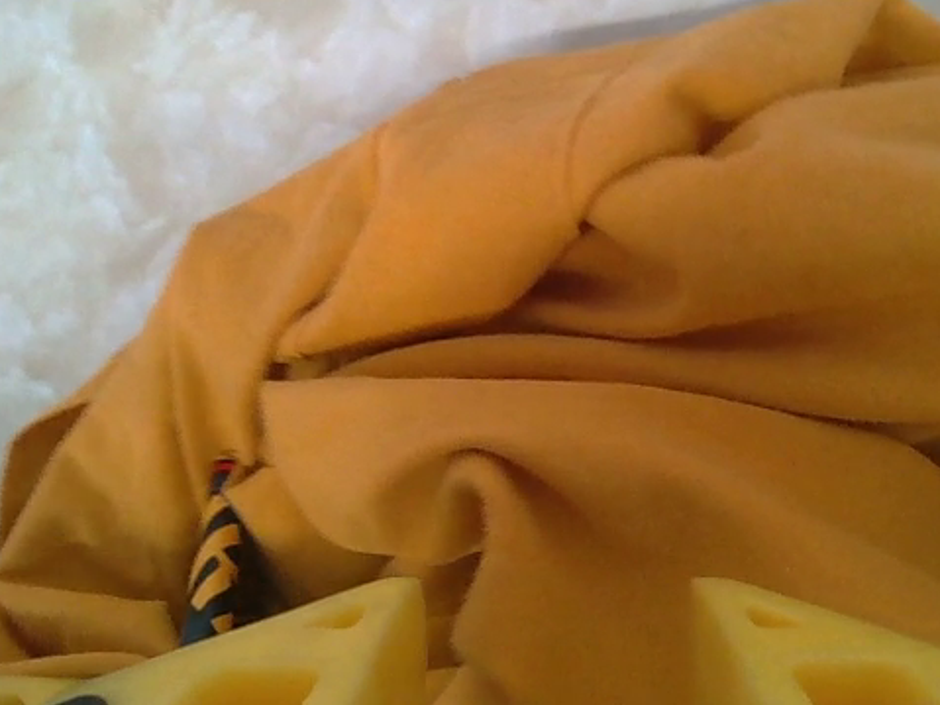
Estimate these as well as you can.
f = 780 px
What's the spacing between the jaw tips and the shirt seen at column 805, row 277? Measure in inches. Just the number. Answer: 3.2
